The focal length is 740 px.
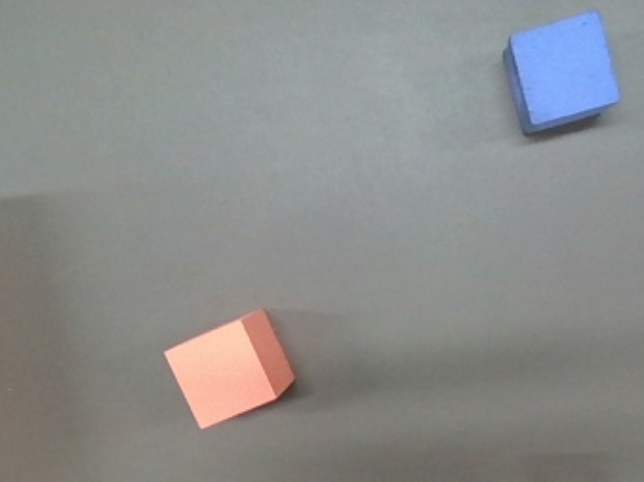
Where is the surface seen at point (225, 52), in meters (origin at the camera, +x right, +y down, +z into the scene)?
(-0.067, -0.135, 0.563)

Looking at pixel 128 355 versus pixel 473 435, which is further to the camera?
pixel 128 355

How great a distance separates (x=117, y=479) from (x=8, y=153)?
264 mm

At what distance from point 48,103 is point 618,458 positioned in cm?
50.5

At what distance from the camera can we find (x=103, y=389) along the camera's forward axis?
597 mm

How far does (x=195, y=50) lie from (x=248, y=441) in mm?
295

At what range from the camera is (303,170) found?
55.8 centimetres

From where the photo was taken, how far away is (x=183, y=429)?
23.15 inches

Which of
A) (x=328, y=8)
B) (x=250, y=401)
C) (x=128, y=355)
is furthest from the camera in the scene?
(x=128, y=355)

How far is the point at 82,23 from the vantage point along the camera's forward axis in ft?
1.902

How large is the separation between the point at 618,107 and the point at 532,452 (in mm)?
265

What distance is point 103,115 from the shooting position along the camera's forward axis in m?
0.582

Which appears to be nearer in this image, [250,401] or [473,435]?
[250,401]

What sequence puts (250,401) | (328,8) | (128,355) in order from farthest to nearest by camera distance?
(128,355)
(328,8)
(250,401)

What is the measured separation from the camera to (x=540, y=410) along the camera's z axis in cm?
53.8

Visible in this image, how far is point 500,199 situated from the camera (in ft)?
1.753

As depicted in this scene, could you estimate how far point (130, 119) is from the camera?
0.579m

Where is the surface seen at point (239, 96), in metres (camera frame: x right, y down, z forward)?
(-0.058, -0.104, 0.563)

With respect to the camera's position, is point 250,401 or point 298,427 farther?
point 298,427

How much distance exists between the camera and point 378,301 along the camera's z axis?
555 millimetres

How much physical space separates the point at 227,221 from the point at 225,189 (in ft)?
0.078

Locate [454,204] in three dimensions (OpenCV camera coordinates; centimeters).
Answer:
(9.8, -2.6, 54.1)

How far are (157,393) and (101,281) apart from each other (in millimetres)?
96
